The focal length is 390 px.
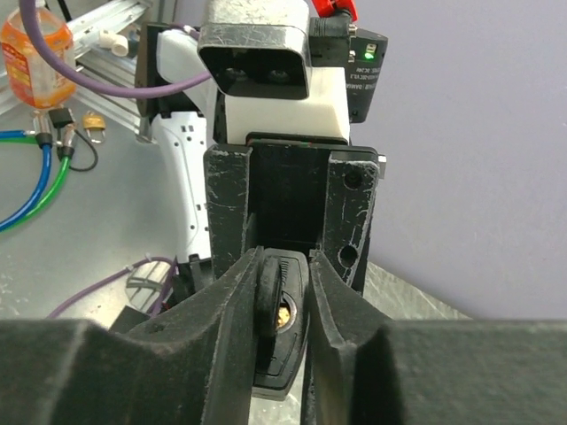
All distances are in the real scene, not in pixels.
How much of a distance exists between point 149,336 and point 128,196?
0.660 m

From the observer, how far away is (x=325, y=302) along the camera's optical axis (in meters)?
0.091

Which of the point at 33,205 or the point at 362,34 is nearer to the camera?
the point at 362,34

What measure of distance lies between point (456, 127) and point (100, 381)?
0.635 metres

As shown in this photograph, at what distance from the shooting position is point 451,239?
0.725m

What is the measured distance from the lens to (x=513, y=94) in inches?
20.54

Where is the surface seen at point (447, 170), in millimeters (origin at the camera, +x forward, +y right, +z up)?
(634, 277, 71)

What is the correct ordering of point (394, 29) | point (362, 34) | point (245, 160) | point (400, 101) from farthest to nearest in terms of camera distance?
point (400, 101) → point (394, 29) → point (362, 34) → point (245, 160)

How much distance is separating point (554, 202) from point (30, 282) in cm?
80.4

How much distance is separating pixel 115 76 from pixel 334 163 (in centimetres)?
83.9

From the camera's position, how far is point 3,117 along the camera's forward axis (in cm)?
68.9

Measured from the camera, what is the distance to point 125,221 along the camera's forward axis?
0.651 metres

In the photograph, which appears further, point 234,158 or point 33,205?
point 33,205

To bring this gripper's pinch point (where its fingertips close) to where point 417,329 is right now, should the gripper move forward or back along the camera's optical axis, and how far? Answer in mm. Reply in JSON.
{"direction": "back", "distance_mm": 116}

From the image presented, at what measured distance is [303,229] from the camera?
0.617 feet

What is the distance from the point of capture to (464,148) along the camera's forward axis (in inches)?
23.56

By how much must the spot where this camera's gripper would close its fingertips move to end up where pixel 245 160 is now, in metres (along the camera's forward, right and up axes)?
(0.018, -0.017, 0.040)

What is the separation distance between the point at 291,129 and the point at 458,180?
1.776 ft

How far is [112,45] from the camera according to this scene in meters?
0.874

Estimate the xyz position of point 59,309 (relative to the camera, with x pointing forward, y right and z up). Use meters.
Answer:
(0.534, -0.305, -0.132)

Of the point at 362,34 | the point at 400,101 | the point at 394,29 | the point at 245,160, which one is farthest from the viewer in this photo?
the point at 400,101

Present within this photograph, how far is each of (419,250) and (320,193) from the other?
651 mm

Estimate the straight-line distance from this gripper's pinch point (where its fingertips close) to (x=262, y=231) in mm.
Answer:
45

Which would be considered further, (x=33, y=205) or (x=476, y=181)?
(x=476, y=181)

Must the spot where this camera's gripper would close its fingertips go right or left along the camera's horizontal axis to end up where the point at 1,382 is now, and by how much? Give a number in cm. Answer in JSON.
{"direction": "left", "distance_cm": 2.3}

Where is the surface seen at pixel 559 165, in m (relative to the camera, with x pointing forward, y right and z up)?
(0.562, 0.419, 0.072)

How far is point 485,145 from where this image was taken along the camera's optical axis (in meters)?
0.584
